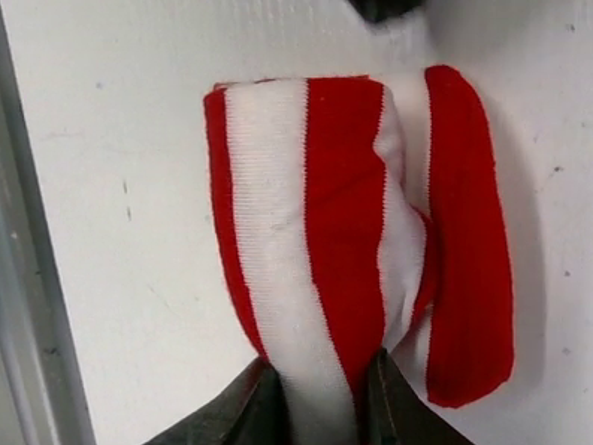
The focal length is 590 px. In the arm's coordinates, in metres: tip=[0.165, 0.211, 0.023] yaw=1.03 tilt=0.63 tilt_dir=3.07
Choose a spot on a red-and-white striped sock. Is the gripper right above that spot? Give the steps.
Red-and-white striped sock: pixel (353, 256)
Spot straight below the gripper: (325, 362)
Offset right in the image: about 0.013 m
Offset up in the image: about 0.033 m
Image right, in the arm's axes = (cos(yaw), sin(yaw)) = (cos(1.03), sin(1.03)) = (0.515, 0.857)
Image up, in the arm's axes = (-sin(yaw), cos(yaw)) = (-0.857, 0.515)
Move = offset right * image right + offset up * image up = 0.013 * (0.515, 0.857) + 0.033 * (-0.857, 0.515) = (-0.022, 0.028) m
Goal = tip + move = (0.165, 0.211) + (-0.022, 0.028) = (0.143, 0.239) m
Length of the move = sqrt((-0.022)^2 + 0.028^2) = 0.036 m
Lined up (within 0.02 m)? 0.036 >= 0.02, so no
